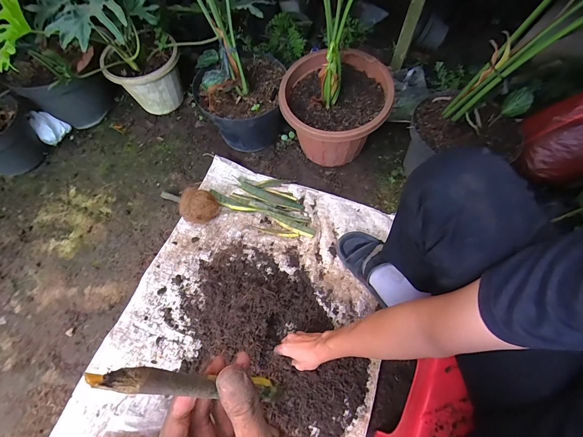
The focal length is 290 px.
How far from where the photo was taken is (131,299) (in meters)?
0.733

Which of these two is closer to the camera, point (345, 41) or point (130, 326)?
point (130, 326)

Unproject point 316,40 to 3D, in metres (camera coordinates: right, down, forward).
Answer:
(0.094, -0.665, 1.084)

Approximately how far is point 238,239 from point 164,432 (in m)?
0.647

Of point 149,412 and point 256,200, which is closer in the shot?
point 149,412

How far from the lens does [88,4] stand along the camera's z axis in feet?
2.038

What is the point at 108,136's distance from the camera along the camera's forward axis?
3.302 ft

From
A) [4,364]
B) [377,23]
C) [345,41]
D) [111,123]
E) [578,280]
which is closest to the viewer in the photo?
[578,280]

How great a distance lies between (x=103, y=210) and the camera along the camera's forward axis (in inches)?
33.99

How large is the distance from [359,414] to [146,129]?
3.504 ft

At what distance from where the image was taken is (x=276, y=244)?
810 millimetres

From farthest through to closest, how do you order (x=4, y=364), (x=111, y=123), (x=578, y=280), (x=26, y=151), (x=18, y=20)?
(x=111, y=123) → (x=26, y=151) → (x=4, y=364) → (x=18, y=20) → (x=578, y=280)

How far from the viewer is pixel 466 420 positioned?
19.41 inches

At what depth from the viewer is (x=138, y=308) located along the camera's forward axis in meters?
0.725

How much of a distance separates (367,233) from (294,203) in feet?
0.744

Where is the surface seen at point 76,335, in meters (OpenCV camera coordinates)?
(-0.518, 0.283, 0.700)

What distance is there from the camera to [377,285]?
0.701 metres

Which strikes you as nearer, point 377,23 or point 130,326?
point 130,326

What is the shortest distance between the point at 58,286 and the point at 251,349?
55.1 cm

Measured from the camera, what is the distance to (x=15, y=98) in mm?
876

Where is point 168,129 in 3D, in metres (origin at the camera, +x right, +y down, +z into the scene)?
(-0.429, -0.312, 1.013)

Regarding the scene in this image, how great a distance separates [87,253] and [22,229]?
22.5cm

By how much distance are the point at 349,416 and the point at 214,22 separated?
3.181 ft
